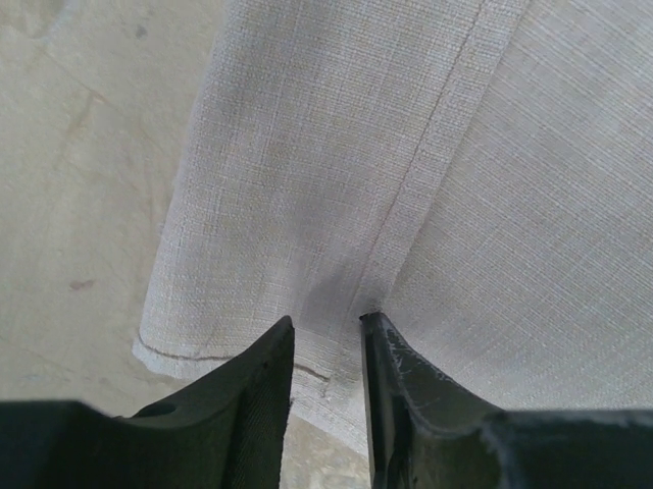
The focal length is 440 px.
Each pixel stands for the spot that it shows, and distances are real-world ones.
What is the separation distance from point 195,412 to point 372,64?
0.10 meters

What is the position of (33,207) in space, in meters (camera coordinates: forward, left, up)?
(0.177, 0.113, 0.014)

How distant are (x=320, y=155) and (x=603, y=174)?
0.08 meters

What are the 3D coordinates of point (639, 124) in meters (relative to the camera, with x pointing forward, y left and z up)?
(0.106, -0.080, 0.031)

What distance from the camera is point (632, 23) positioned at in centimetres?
9.9

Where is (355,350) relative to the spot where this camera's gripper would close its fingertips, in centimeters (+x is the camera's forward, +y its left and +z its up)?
(0.6, -0.8, -1.1)

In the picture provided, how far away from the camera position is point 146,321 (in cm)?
16.7

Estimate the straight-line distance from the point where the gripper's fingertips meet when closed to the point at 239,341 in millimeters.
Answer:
39

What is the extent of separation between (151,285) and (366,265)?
0.08m

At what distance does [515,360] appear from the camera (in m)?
0.14

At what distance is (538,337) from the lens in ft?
0.45

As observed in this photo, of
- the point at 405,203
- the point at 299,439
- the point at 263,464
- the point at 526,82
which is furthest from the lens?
the point at 299,439

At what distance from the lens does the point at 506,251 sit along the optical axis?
128mm

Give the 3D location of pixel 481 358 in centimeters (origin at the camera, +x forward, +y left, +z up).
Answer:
(14.5, -5.3, -3.9)

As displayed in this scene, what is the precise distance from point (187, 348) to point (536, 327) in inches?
4.82

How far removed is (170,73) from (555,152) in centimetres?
11.5

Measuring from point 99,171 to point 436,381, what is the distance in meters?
0.14

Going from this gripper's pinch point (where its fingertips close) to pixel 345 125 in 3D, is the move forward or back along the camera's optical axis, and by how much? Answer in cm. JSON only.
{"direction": "back", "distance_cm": 2.2}

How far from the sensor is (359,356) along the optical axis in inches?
6.07

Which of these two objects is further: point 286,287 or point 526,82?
point 286,287

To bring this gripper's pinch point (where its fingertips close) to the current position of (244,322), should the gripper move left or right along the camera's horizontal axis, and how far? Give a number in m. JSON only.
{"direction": "left", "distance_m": 0.032}

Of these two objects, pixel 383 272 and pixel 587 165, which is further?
pixel 383 272

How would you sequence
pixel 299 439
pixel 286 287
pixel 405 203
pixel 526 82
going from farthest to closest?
pixel 299 439 → pixel 286 287 → pixel 405 203 → pixel 526 82

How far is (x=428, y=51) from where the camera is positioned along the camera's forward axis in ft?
0.37

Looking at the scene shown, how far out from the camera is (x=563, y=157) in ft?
0.37

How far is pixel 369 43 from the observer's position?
0.381ft

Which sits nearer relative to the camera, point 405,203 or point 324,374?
point 405,203
